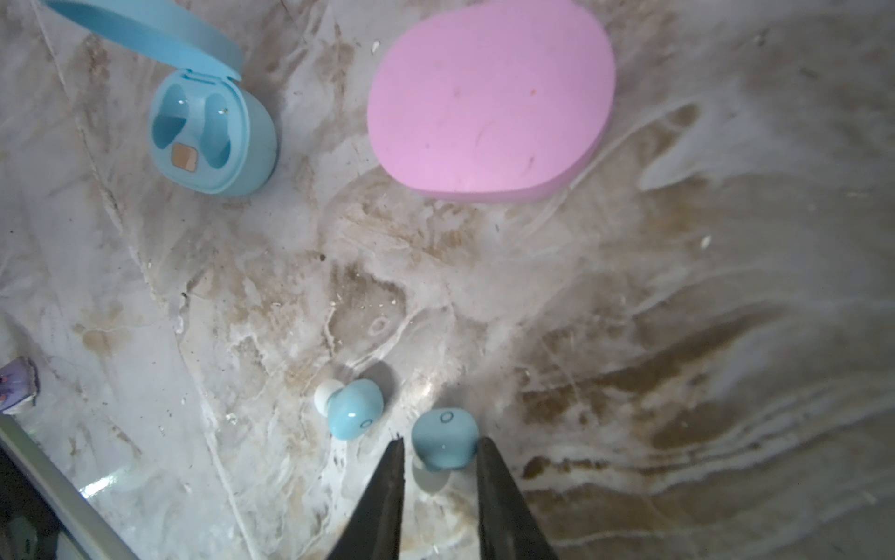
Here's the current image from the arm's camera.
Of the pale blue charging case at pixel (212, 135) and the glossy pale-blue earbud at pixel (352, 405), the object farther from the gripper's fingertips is the pale blue charging case.
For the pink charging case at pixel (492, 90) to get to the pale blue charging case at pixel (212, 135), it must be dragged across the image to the left.
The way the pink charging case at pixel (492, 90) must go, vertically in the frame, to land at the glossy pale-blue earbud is down.
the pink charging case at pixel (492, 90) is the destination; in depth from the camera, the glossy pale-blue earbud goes closer
